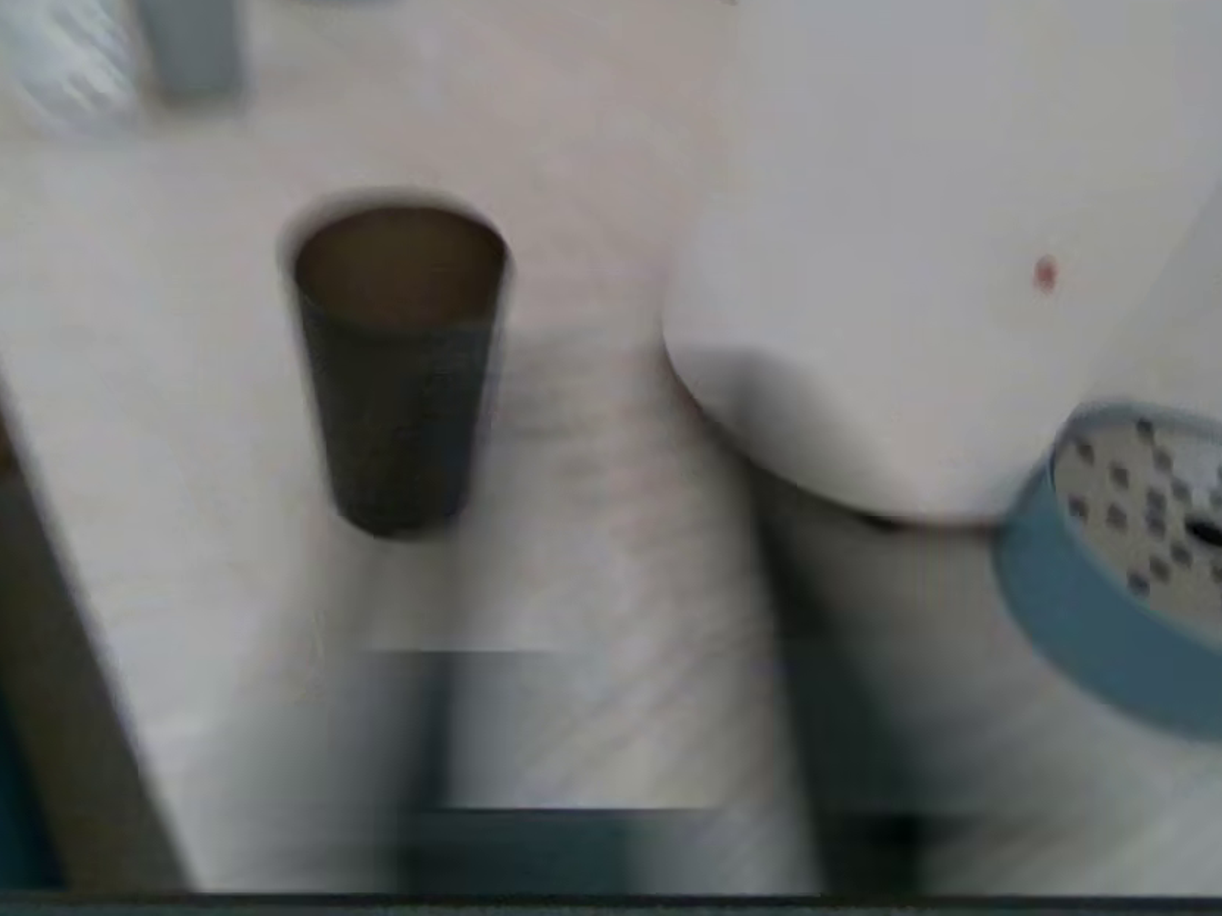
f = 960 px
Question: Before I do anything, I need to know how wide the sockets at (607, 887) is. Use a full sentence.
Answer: The camera can't see the sockets from here.

Question: Do you have the cup in sight? (Y/N)
Answer: Y

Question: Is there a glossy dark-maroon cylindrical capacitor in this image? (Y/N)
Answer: N

